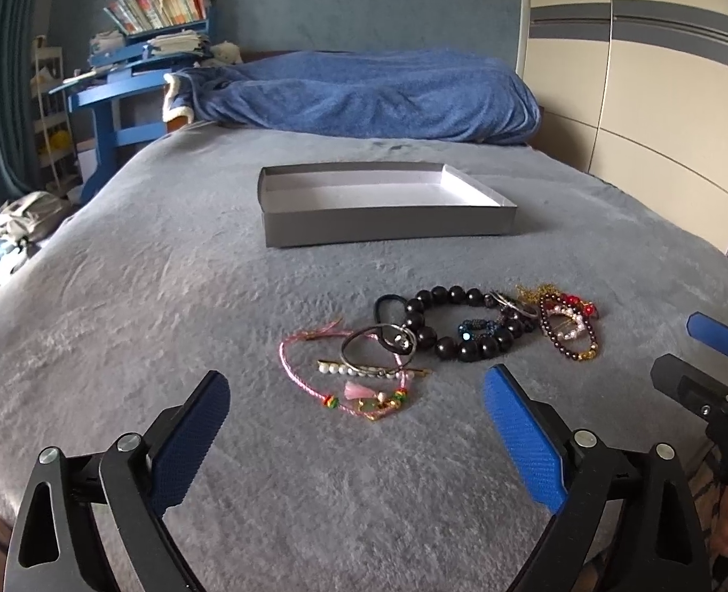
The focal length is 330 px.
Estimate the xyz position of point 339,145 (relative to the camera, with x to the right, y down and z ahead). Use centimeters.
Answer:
(-5.9, -36.2, 73.4)

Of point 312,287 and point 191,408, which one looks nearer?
point 191,408

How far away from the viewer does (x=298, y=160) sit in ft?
1.984

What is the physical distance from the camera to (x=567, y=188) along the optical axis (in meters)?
0.644

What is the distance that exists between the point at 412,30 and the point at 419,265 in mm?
1914

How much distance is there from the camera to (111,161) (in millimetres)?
1388

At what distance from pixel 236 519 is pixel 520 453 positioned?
0.376 feet

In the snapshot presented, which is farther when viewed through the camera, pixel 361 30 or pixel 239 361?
pixel 361 30

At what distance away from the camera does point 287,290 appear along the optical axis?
0.827ft

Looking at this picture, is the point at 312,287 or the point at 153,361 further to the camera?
the point at 312,287

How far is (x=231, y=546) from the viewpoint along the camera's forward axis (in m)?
0.098

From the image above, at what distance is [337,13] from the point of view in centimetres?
132.4

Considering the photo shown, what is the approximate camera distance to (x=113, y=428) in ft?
0.427

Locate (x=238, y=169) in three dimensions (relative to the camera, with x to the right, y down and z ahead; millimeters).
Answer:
(-232, -233, 544)

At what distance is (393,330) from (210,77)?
1290 millimetres

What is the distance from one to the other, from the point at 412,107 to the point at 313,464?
3.816 feet

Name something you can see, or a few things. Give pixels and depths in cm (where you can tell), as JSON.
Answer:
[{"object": "wardrobe", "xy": [650, 90]}, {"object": "pearl pin", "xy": [357, 370], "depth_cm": 18.7}, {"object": "rumpled blue blanket", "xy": [368, 95], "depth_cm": 98.0}, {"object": "black bead bracelet", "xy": [456, 325]}, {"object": "dark red bead bracelet", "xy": [570, 338]}, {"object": "cluttered blue desk", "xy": [133, 68], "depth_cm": 94.2}]

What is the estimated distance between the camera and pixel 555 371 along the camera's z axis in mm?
191
